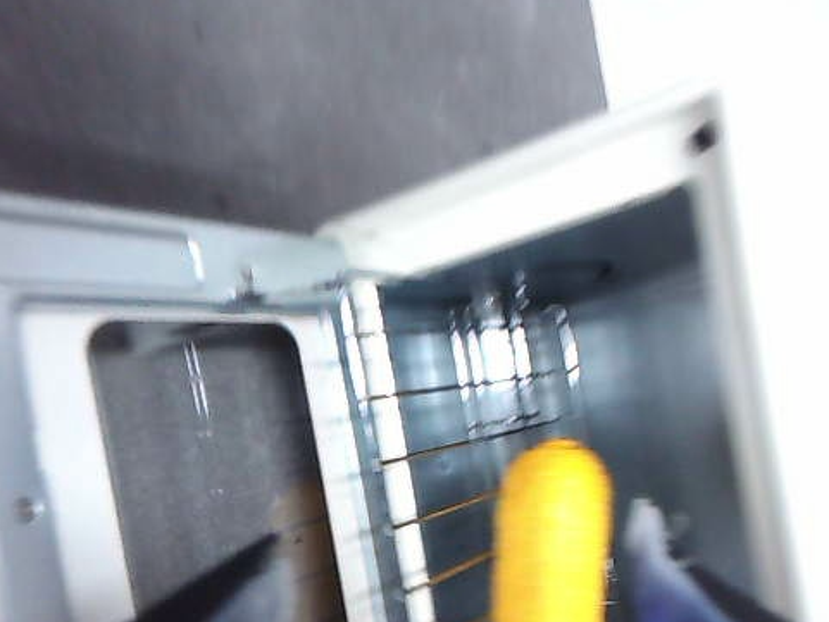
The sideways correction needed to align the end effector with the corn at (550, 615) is 3 cm to the right.
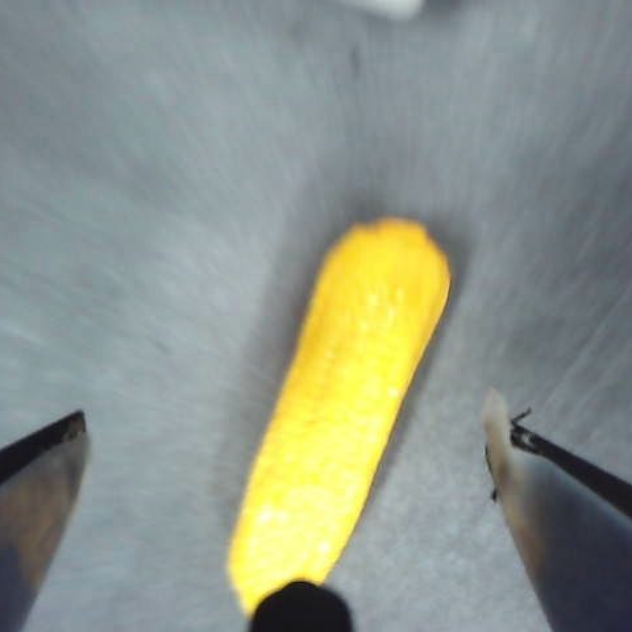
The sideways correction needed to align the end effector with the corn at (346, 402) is 2 cm to the right.
